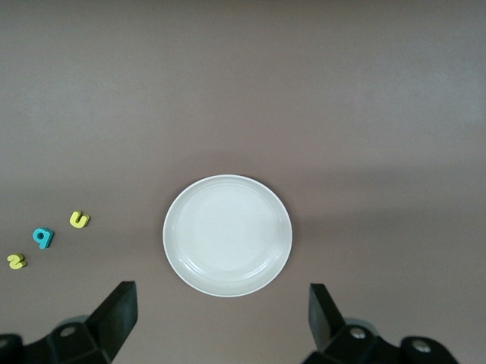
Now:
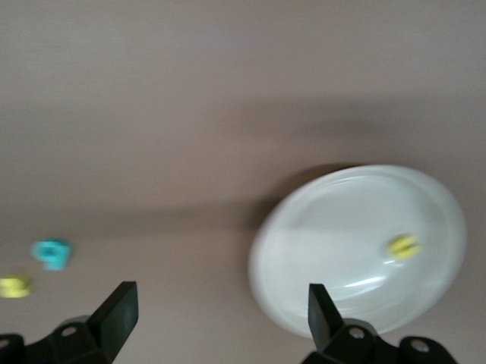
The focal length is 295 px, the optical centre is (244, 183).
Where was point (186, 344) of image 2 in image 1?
hidden
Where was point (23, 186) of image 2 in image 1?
[27, 194]
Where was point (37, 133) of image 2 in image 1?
[38, 162]
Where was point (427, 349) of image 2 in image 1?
on the gripper
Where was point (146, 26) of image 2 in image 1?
[98, 105]
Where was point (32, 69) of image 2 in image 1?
[38, 128]
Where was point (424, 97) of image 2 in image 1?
[254, 136]
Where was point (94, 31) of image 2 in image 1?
[71, 108]
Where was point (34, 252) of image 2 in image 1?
[31, 236]
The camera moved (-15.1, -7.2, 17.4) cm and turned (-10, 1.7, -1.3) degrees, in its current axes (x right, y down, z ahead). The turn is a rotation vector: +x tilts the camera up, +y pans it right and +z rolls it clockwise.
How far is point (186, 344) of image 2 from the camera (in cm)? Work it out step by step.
In image 1: hidden, so can't triangulate
Depth by eye ≈ 34.1 cm
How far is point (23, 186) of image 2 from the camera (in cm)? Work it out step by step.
In image 1: (27, 194)
Lens distortion: small
Without the rotation = (27, 194) rotated by (10, -1.7, 1.3) degrees = (11, 137)
Shift in y = 137 - 186 = -49 px
Pixels from centre = 137 - 183 = -46 px
Depth = (focal length * move down - pixels from centre * move ahead) / shift = (295 * (-7.2) - (-46) * 17.4) / (-49) = (-2124 - (-800.4)) / (-49) = -1323.6 / (-49) = 27.0 cm
